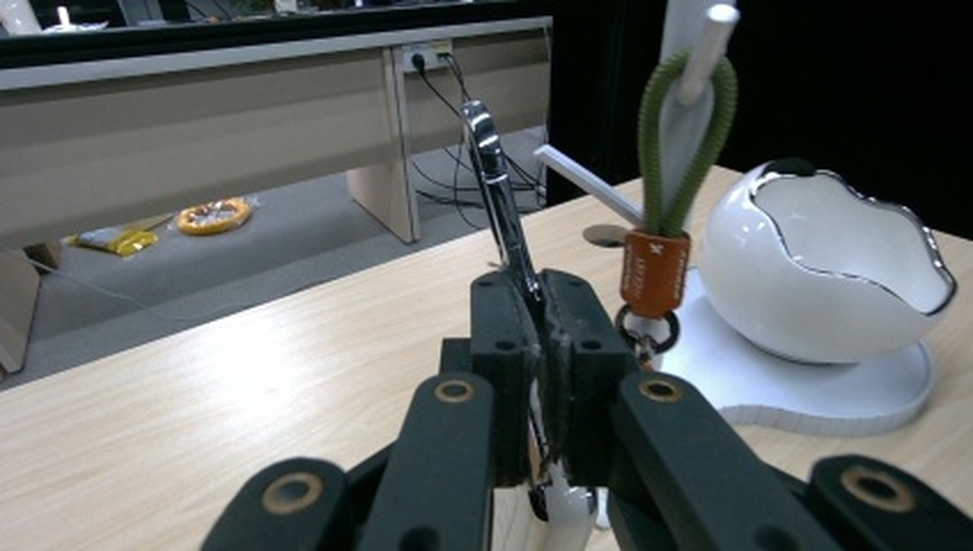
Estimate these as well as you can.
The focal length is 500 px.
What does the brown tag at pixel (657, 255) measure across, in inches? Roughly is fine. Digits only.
1

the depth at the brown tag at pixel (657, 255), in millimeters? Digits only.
191

